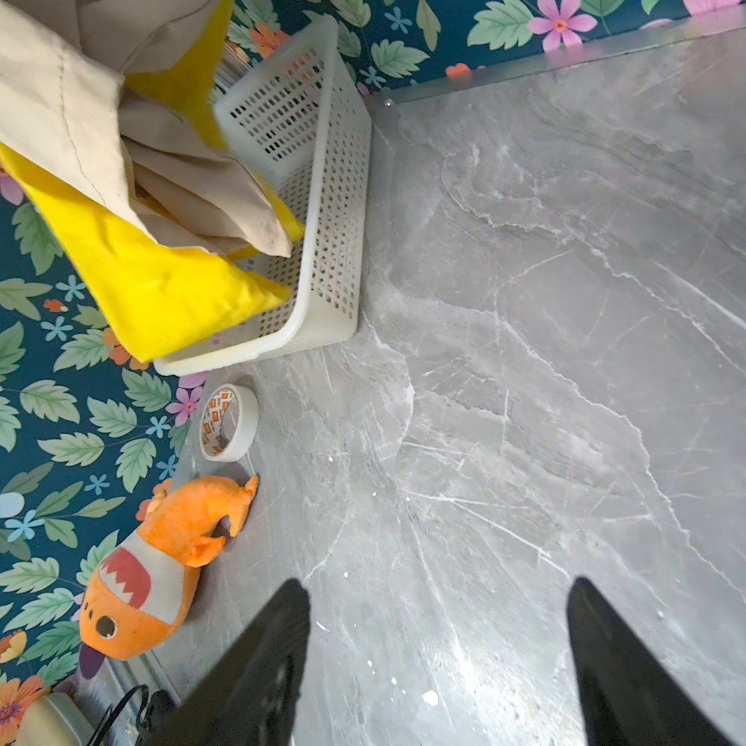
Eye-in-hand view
find the forward offset of the beige cloth @ column 25, row 66 from the fingertips along the gripper's axis Approx. 0.161 m.
Is the beige cloth @ column 25, row 66 right of the gripper or left of it? Left.
